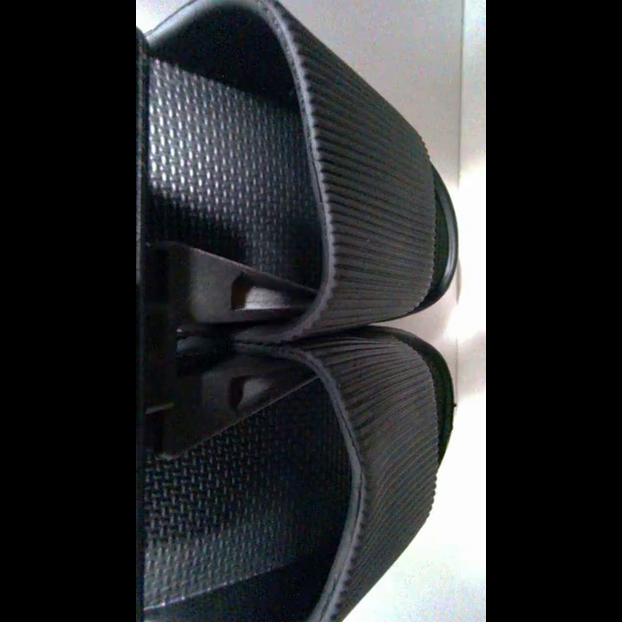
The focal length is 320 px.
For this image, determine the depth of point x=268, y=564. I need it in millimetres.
149

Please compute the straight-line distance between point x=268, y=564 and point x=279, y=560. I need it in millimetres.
5

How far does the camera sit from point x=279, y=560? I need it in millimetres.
151

